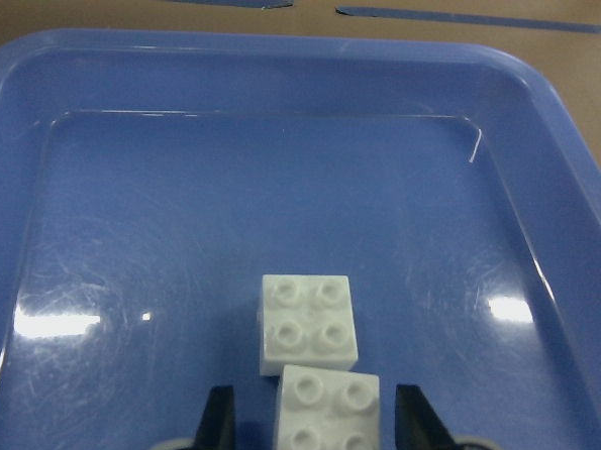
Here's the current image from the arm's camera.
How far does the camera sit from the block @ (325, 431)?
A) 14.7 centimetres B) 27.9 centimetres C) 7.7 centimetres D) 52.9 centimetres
A) 14.7 centimetres

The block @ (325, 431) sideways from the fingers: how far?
0.2 centimetres right.

